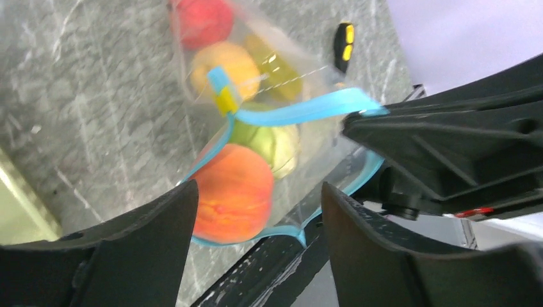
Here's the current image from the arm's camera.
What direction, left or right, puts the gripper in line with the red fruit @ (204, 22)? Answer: Going by the photo, left.
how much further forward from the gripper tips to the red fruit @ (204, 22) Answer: 8.5 inches or so.
